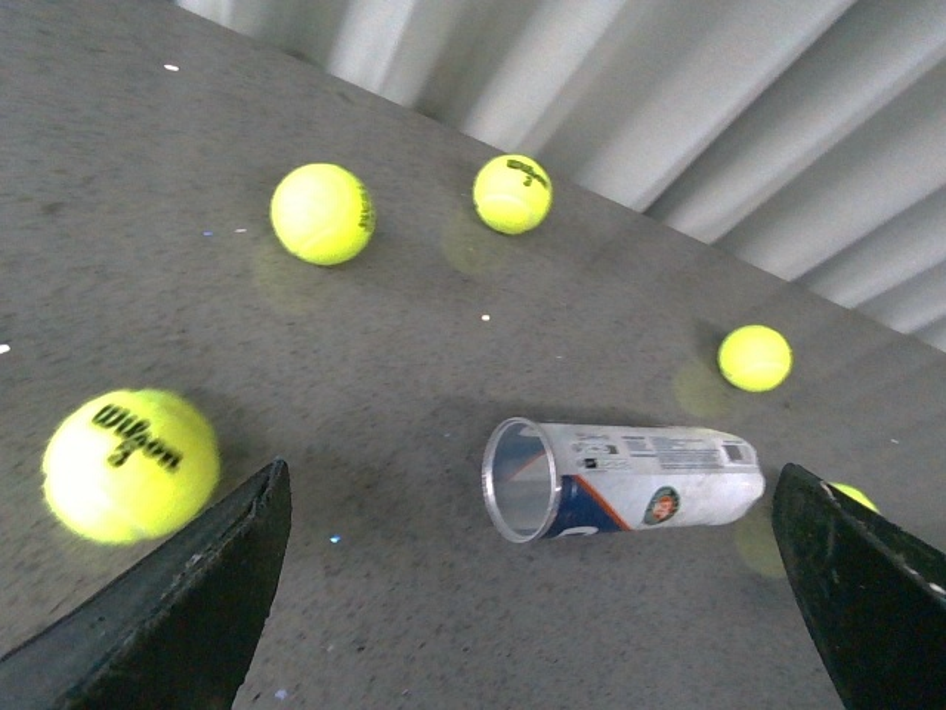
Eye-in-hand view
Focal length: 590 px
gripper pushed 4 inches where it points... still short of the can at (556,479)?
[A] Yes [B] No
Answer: [A] Yes
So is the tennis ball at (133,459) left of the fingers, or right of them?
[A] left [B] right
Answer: [A] left
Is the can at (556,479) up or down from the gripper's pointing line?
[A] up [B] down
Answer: [B] down
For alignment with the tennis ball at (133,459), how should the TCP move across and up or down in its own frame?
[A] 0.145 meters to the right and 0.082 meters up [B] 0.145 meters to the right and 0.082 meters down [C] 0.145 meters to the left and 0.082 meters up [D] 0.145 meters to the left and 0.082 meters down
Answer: [D] 0.145 meters to the left and 0.082 meters down
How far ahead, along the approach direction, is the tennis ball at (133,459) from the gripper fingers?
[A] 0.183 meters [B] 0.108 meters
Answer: [B] 0.108 meters
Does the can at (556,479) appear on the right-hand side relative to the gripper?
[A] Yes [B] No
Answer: [A] Yes
